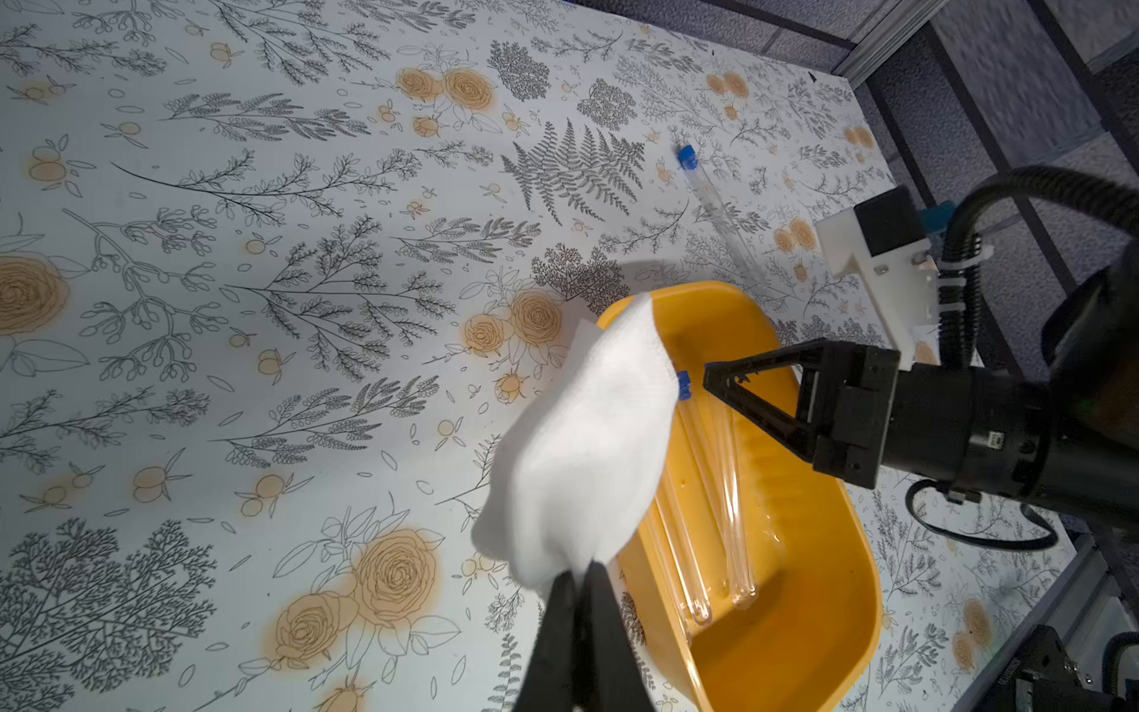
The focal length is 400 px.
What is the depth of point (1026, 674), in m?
0.37
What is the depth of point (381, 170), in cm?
28.0
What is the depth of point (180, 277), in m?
0.21
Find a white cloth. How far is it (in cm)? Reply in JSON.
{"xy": [555, 537], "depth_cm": 9.0}
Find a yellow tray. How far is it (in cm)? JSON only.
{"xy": [785, 654], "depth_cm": 26.0}
